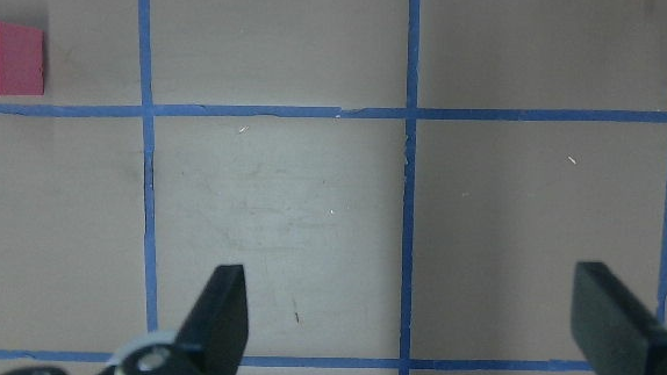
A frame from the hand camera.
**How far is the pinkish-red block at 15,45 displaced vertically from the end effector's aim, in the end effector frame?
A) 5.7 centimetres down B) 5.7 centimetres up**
B) 5.7 centimetres up

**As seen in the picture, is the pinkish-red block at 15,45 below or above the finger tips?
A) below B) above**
B) above

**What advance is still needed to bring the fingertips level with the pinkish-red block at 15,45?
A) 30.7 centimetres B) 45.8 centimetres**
A) 30.7 centimetres

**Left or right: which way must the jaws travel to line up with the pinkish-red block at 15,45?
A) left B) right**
A) left

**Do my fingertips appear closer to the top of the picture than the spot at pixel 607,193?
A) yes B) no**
B) no

